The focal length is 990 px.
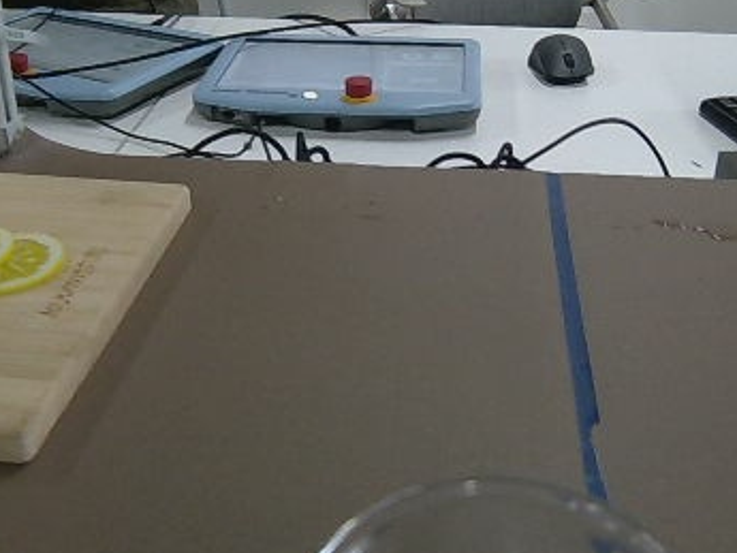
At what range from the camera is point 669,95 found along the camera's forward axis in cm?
109.3

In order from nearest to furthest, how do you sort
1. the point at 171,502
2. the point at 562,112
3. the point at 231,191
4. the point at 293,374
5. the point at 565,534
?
the point at 565,534 → the point at 171,502 → the point at 293,374 → the point at 231,191 → the point at 562,112

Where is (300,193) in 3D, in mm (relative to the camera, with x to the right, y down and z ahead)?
(-45, -55, 647)

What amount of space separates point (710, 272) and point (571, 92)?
57.1 centimetres

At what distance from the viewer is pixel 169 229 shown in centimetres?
58.0

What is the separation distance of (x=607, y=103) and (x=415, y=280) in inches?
23.40

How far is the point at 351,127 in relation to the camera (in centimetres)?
98.7

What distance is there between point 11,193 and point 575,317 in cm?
34.3

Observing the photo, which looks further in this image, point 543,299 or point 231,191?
point 231,191

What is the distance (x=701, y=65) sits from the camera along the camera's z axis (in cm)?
118.1

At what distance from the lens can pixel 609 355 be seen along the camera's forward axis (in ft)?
1.623

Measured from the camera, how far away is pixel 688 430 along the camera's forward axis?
445mm

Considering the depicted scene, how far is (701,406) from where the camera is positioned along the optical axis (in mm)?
460

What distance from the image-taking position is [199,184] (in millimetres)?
654

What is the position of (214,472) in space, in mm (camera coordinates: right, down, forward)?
(-64, 82, 423)

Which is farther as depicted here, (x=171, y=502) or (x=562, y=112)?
(x=562, y=112)

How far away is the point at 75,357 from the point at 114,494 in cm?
7.9

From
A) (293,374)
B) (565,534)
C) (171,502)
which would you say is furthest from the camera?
(293,374)

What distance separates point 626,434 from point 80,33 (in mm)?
932

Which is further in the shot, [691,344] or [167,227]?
[167,227]

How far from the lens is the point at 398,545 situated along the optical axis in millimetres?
256

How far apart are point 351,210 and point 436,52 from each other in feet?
1.773

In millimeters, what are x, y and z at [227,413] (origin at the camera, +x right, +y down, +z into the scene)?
(-64, 62, 456)
